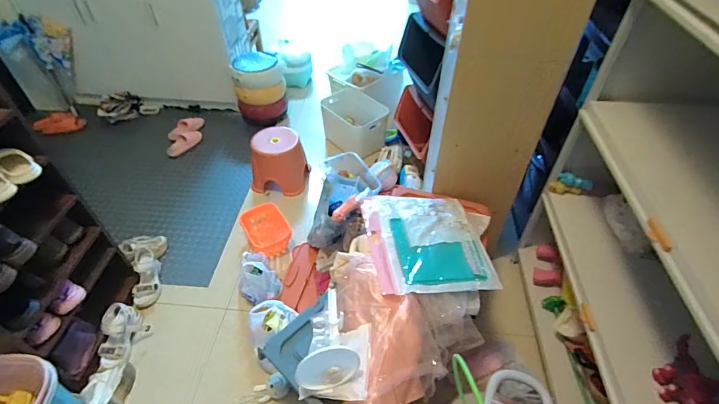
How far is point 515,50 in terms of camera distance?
101.8 cm

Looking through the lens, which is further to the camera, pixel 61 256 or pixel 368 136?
pixel 368 136

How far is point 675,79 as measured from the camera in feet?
3.154

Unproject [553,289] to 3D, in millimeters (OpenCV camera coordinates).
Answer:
(738, 332, 1469)

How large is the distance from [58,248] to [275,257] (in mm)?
783

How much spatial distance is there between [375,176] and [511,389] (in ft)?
3.363

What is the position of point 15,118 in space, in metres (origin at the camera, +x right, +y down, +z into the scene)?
(-0.934, -0.226, 1.049)

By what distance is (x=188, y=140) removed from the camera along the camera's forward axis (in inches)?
91.99

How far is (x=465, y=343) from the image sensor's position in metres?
1.042

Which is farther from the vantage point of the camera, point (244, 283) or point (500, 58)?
point (244, 283)

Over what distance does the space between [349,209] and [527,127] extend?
61.7cm

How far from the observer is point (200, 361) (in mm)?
1422

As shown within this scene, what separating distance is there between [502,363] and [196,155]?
202.7cm

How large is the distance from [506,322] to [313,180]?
1272 millimetres

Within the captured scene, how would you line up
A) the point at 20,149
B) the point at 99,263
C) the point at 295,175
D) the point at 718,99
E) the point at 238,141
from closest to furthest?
1. the point at 718,99
2. the point at 20,149
3. the point at 99,263
4. the point at 295,175
5. the point at 238,141

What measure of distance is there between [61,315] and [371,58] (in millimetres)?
2090

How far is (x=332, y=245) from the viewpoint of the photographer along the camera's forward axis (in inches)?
62.82

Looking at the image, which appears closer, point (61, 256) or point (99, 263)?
point (61, 256)

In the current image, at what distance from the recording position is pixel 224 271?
169.6 centimetres

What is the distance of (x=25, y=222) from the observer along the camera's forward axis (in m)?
1.082

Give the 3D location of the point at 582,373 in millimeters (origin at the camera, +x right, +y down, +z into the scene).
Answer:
(717, 552, 1243)

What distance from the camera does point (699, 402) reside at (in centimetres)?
82.3

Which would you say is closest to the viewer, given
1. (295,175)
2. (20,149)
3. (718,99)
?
(718,99)
